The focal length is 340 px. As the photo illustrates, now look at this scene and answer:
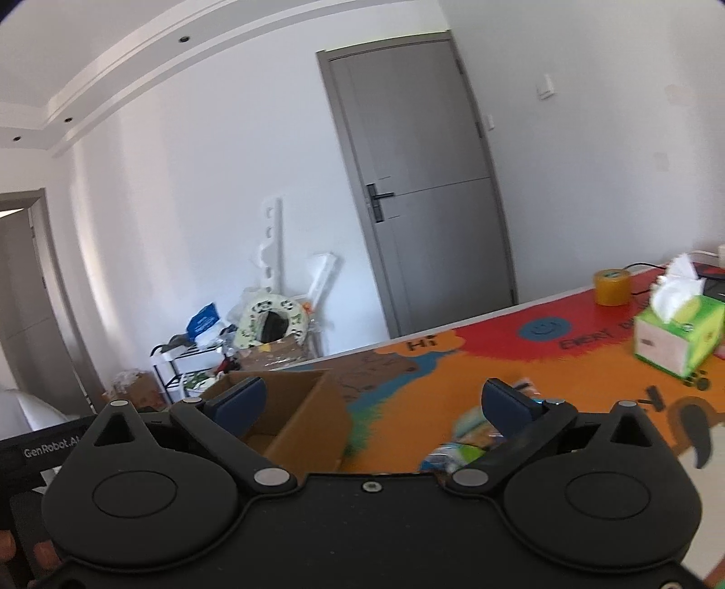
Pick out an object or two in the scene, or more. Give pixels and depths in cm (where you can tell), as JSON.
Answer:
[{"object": "green tissue box", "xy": [678, 333]}, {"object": "yellow tape roll", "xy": [612, 287], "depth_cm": 49.3}, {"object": "mat", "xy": [408, 408], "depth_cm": 41.6}]

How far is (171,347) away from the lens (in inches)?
75.80

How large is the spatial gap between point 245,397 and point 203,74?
237.6cm

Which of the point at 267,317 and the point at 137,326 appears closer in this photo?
the point at 267,317

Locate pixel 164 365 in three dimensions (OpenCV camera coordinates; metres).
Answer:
(-1.456, 0.467, 2.039)

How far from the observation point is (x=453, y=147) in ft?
5.96

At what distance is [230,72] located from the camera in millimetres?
1649

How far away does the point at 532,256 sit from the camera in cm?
166.1

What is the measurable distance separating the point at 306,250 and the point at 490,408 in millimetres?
1907

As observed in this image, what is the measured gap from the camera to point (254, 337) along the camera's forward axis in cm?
173.7

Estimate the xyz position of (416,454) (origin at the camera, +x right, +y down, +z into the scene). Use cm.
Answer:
(4.7, 16.2, 32.6)

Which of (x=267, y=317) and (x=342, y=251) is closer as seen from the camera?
(x=267, y=317)

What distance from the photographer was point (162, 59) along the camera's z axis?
145.7 centimetres

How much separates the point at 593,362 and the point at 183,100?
7.979ft

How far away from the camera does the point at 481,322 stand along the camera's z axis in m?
0.61

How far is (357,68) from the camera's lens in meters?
1.68

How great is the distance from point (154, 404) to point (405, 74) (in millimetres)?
2850

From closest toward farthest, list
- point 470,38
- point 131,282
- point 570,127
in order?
1. point 570,127
2. point 470,38
3. point 131,282
